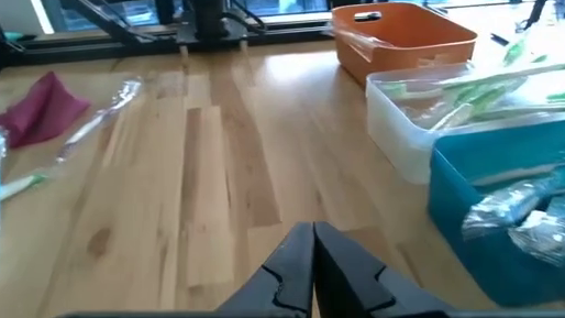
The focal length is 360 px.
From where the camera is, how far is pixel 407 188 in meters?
0.344

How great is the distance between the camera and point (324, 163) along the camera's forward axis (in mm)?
380

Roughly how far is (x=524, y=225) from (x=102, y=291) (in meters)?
0.290

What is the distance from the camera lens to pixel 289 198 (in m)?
0.337

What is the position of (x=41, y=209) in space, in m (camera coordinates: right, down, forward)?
(-0.227, 0.047, 0.330)

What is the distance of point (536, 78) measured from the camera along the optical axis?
0.345 m

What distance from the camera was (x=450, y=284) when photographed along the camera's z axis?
25.7cm

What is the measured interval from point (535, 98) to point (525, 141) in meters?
0.056

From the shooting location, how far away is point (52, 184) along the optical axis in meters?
0.359

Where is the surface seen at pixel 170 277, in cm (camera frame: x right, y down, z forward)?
(-8.5, 9.1, 26.7)

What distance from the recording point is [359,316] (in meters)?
0.061

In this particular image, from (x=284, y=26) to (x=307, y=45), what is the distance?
0.072m

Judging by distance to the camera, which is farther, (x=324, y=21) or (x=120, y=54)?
(x=324, y=21)

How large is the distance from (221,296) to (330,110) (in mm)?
294

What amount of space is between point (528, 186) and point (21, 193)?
1.478 ft

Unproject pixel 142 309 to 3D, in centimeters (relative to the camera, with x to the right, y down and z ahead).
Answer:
(-9.9, 10.7, 24.7)

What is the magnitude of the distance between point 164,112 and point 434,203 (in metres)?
0.351

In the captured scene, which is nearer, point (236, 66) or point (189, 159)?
point (189, 159)

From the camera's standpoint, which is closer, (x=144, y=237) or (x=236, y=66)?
(x=144, y=237)

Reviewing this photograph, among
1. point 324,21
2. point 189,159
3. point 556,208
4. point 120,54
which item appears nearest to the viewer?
point 556,208

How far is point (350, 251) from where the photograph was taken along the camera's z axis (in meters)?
0.081

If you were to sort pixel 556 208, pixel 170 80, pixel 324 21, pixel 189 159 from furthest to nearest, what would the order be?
pixel 324 21, pixel 170 80, pixel 189 159, pixel 556 208

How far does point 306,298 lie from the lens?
0.061 meters
